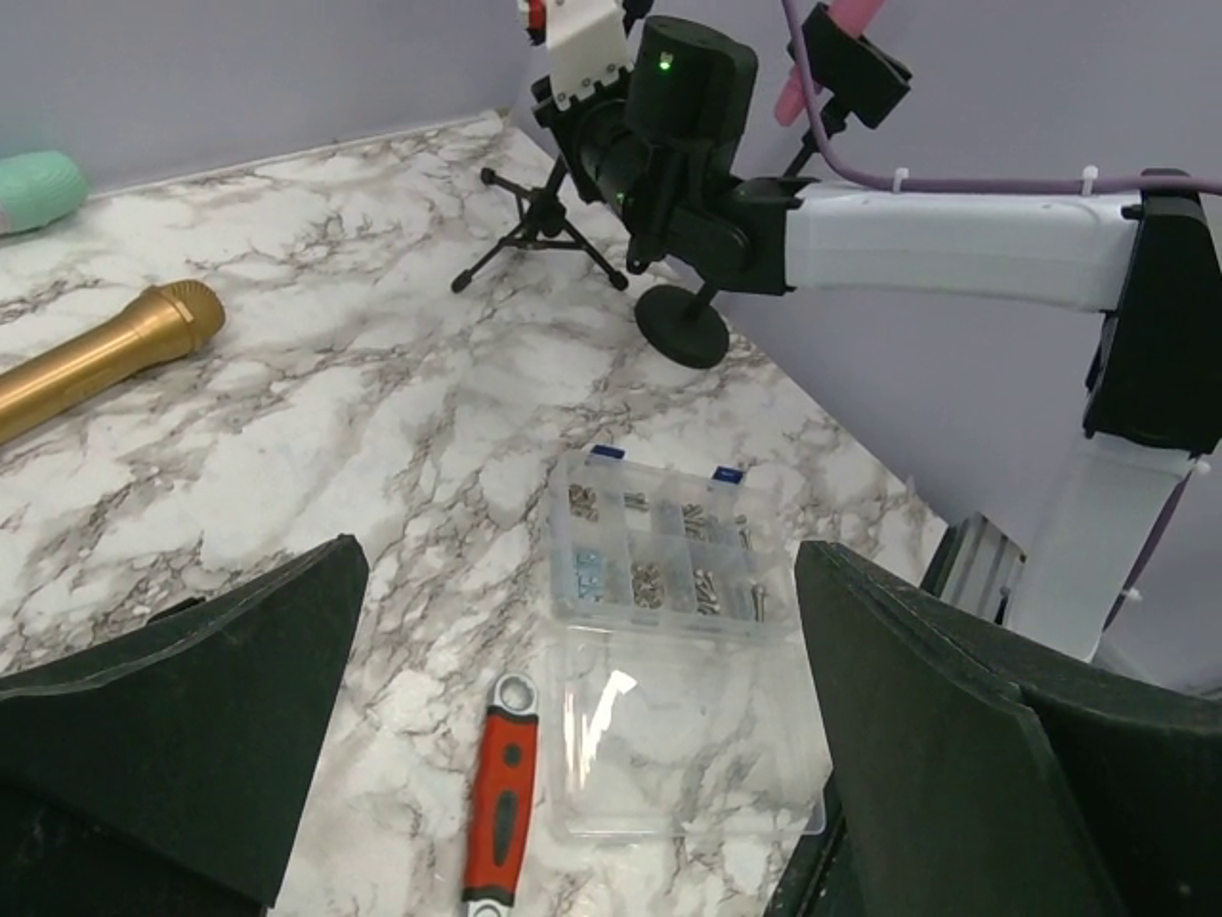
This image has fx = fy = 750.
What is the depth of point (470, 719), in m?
0.47
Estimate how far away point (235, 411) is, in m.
0.52
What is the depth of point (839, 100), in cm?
60.5
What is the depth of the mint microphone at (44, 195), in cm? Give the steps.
Actual size ≈ 5.0 cm
Edge pixels: (44, 151), (44, 226)
Size in the image = 226 − 151 = 75 px
Depth = focal length × actual size ÷ size in the image = 750 × 5.0 ÷ 75 = 50.0 cm
